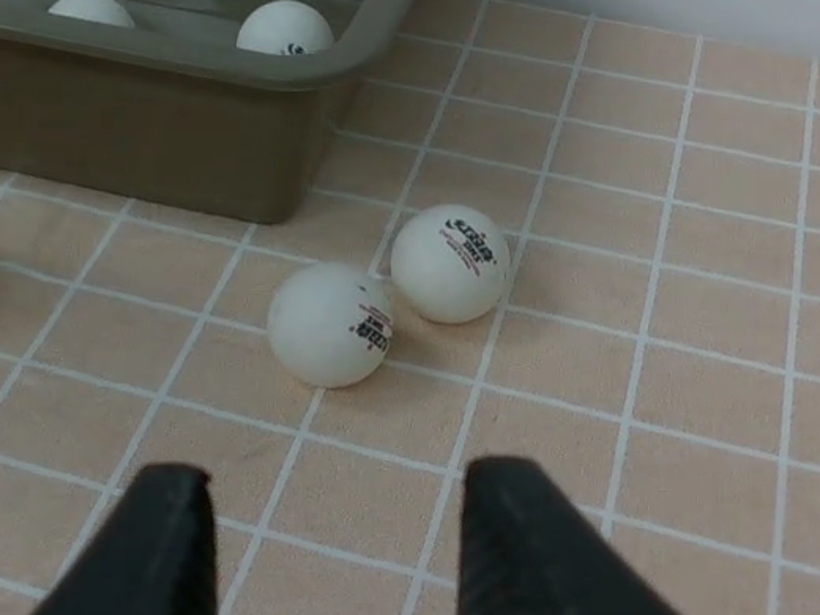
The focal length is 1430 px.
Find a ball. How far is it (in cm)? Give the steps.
Pixel: (331, 305)
Endpoints: (274, 300), (386, 350)
Size in pixels = √((386 - 274)² + (350 - 300)²) = 123 px
Physical size ≈ 3.9 cm
Depth = focal length × physical size / size in pixels = 1430 × 3.9 / 123 = 45.3 cm
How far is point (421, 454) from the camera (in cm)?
44.4
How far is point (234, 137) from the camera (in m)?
0.489
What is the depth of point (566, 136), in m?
0.578
